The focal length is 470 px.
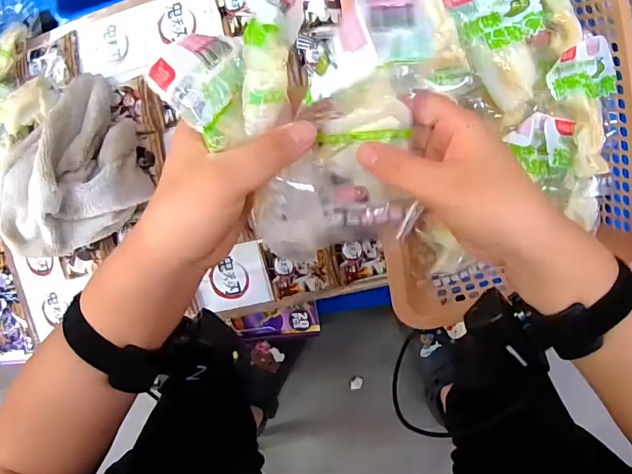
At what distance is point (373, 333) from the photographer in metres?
0.623

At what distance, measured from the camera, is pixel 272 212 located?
1.417 feet

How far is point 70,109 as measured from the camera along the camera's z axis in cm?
35.5

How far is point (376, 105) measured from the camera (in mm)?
244

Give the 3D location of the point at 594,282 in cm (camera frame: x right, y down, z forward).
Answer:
(15.5, 2.5, 22.6)

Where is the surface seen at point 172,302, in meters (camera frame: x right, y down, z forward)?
(-0.083, 0.037, 0.258)

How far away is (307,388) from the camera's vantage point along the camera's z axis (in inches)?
25.20

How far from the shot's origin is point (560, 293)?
0.756 ft

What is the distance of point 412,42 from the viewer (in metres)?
0.229

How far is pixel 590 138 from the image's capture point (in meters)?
0.340

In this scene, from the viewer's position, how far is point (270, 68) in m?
0.218

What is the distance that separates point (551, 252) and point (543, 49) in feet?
0.726

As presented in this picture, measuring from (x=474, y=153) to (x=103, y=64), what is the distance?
353 millimetres

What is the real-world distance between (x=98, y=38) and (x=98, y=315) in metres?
0.289

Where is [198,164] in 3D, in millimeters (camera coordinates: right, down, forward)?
(-59, -37, 228)
